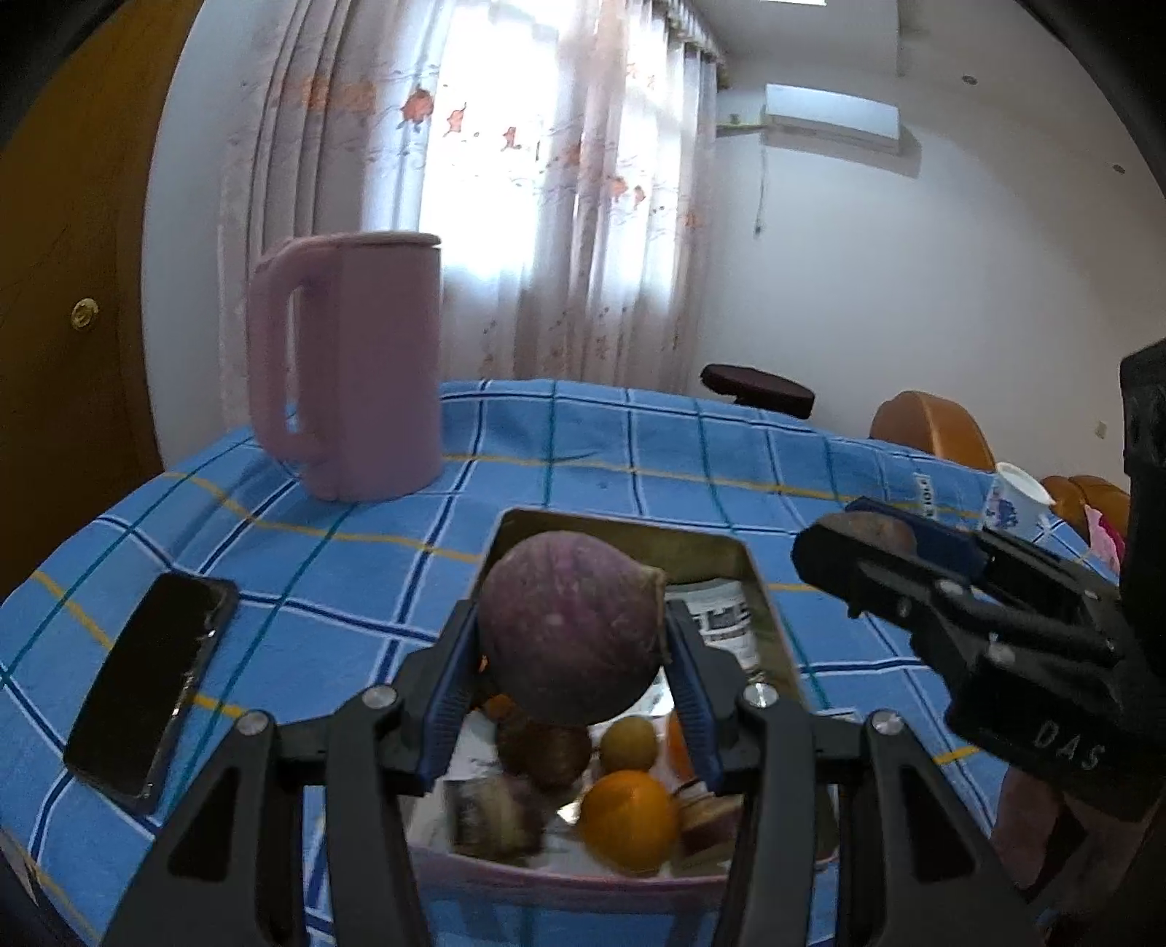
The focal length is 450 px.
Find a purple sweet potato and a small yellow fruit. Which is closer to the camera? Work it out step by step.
Purple sweet potato: at (568, 613), depth ≈ 9.3 cm
Small yellow fruit: at (629, 744), depth ≈ 15.3 cm
Depths: 9.3 < 15.3
Closer to the camera: purple sweet potato
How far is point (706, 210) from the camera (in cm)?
201.4
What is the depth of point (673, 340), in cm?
224.0
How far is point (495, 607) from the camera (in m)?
0.099
